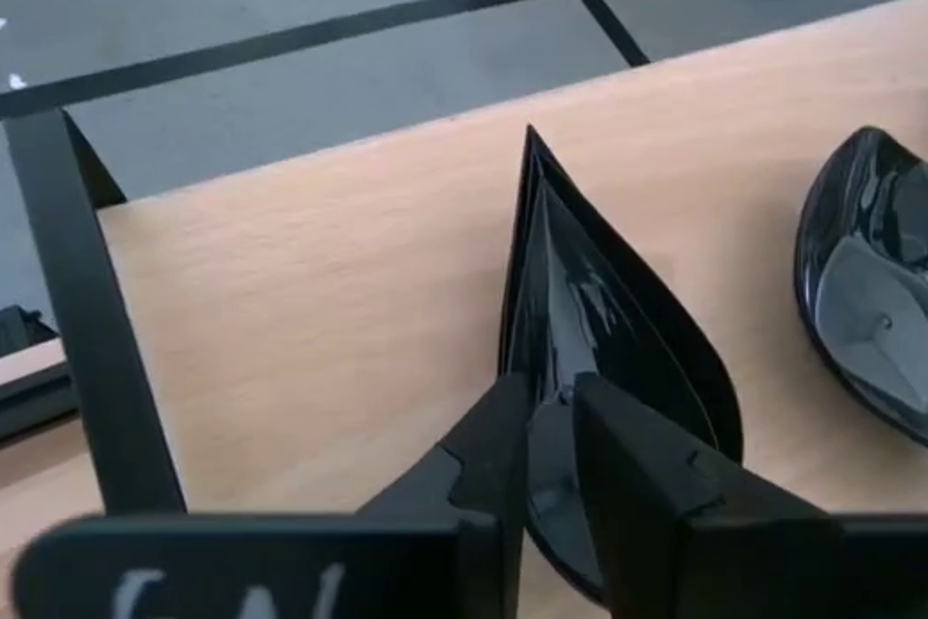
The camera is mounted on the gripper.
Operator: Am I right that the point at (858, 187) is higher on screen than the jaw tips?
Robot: Yes.
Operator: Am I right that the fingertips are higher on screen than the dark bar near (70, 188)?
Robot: No.
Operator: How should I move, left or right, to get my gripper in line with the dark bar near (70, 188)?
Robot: Left.
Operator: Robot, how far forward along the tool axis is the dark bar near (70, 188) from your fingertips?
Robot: 3.1 centimeters.
